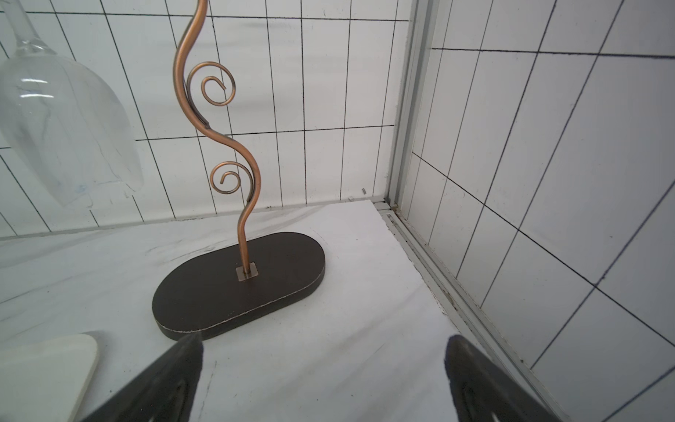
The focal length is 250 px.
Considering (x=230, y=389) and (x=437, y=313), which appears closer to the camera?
(x=230, y=389)

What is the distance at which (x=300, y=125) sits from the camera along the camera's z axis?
17.56 inches

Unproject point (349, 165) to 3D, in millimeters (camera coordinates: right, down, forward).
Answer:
(24, -89, 511)

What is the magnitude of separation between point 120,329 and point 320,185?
1.206 ft

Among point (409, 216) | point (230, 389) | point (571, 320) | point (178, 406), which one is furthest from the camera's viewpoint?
point (409, 216)

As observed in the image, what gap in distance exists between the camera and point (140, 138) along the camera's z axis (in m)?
0.38

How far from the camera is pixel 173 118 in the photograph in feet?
1.26

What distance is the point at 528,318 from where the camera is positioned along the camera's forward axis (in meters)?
0.31

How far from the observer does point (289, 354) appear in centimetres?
26.0

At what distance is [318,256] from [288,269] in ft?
0.16

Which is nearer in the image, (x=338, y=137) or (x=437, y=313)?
(x=437, y=313)

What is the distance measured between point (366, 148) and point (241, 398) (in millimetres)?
423

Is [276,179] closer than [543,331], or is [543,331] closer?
[543,331]

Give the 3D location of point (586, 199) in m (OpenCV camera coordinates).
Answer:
(0.230, -0.010, 0.242)

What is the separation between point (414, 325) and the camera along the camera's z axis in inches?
11.67

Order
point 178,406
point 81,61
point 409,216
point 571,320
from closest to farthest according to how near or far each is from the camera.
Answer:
1. point 178,406
2. point 571,320
3. point 81,61
4. point 409,216

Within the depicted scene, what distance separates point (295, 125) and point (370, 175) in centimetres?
19.0

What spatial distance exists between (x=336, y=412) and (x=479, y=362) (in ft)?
0.63

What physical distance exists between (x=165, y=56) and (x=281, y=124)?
0.620 feet

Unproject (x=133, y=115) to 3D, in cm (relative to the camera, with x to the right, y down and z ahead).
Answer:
(-32.2, -14.0, 36.7)

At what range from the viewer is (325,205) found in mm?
501

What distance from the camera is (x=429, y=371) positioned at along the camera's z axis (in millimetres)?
256

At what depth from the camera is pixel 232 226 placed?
1.428ft
